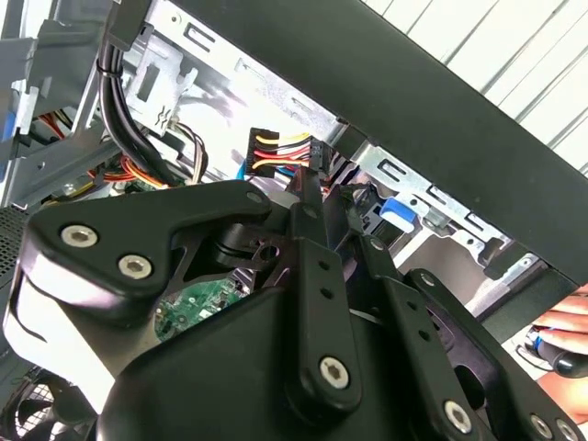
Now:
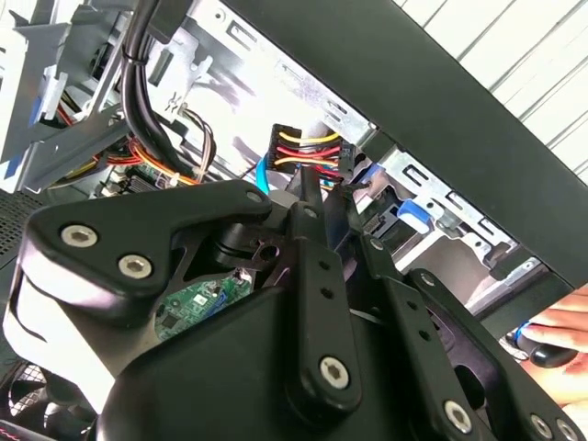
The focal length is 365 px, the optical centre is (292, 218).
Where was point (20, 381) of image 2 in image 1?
[29, 401]
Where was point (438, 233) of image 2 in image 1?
[427, 232]
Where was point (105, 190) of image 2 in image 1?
hidden
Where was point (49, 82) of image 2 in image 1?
[21, 96]
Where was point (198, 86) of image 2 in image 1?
[191, 101]
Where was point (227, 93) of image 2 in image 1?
[220, 106]
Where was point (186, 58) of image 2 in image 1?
[171, 72]
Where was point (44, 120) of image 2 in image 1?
[20, 135]
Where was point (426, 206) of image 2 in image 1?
[410, 203]
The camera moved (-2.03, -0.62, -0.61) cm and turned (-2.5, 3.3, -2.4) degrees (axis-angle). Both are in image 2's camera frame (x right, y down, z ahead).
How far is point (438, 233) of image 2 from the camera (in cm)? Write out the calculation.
Same point in image 1: (427, 232)
Lens distortion: small
Without the rotation = (427, 232) rotated by (2.5, -3.3, 2.4) degrees = (403, 221)
Parallax in x = 403 - 438 = -35 px
Pixels from centre = 403 - 292 = 111 px
Depth = (focal length * move right - pixels from centre * move ahead) / parallax = (365 * (-2.03) - 111 * (-0.61)) / (-35) = (-740.95 - (-67.71)) / (-35) = -673.24 / (-35) = 19.2 cm
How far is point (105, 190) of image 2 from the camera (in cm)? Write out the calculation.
Same point in image 1: hidden, so can't triangulate
Depth: about 32.5 cm
